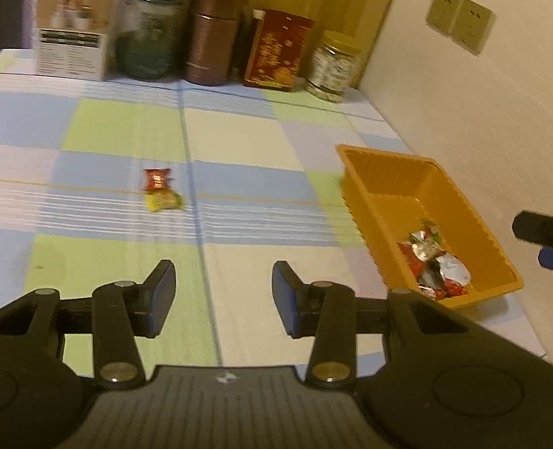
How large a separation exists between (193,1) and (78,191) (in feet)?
1.352

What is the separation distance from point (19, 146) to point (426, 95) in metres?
0.724

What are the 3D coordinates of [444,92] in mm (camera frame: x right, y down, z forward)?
(335, -241, 618)

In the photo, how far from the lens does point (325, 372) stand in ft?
0.217

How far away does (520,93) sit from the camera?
1.520ft

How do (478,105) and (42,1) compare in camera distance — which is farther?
(478,105)

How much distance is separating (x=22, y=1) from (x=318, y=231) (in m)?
0.969

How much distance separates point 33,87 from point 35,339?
1.953 ft

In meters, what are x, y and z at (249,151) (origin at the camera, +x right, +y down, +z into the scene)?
(-0.040, -0.110, 0.536)

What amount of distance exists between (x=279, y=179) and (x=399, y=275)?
0.220 meters

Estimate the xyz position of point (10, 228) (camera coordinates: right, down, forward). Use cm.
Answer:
(-27.1, 1.2, 30.2)

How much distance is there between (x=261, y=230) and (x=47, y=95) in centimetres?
41.0

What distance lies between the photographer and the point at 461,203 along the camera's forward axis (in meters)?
0.508

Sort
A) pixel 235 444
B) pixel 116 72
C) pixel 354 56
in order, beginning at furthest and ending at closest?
1. pixel 354 56
2. pixel 116 72
3. pixel 235 444

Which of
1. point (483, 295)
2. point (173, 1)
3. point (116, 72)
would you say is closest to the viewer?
point (483, 295)

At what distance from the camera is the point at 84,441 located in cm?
4.2

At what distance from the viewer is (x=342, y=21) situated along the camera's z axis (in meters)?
0.728

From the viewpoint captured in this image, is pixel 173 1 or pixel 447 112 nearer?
pixel 173 1

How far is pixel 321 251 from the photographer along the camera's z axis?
1.424 feet

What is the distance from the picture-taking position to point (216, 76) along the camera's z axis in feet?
2.120

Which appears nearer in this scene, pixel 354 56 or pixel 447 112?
pixel 447 112

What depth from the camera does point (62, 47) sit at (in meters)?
0.481

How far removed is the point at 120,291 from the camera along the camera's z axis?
95 mm
